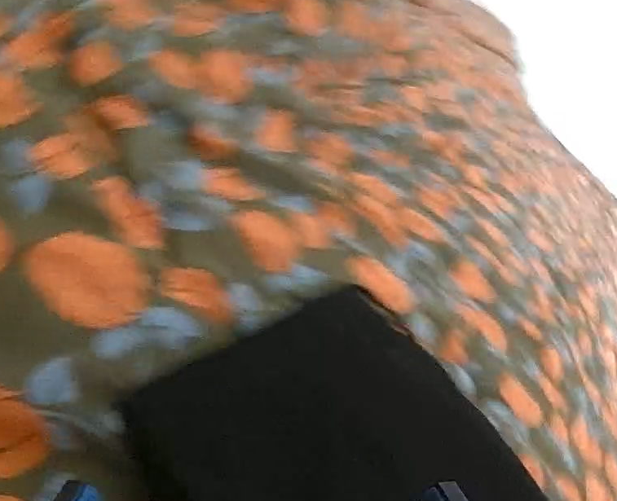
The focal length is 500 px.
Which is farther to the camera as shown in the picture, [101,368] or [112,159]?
[112,159]

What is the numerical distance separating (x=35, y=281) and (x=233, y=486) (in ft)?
0.361

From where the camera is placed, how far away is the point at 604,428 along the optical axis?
411 millimetres

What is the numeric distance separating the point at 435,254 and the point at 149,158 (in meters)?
0.250

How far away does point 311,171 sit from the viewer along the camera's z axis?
1.207ft

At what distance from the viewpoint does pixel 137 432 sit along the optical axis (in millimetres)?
160

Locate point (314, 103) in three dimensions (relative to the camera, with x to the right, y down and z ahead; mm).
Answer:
(7, -140, 467)

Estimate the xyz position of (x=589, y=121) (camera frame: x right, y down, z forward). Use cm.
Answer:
(97.5, -49.2, 153.1)

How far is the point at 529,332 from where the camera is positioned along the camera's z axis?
16.93 inches

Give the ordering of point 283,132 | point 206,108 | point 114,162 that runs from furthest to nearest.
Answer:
point 283,132, point 206,108, point 114,162

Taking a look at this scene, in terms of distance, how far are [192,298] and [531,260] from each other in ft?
1.536

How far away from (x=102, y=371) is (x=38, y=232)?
0.069 metres

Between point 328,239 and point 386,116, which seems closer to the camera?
point 328,239

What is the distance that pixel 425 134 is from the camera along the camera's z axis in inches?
24.17

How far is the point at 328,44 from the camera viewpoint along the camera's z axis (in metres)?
0.500

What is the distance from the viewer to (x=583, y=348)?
0.491 m

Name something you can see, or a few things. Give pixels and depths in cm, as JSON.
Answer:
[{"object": "bedspread", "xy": [102, 140], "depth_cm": 24.7}]

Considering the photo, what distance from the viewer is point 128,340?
183 millimetres
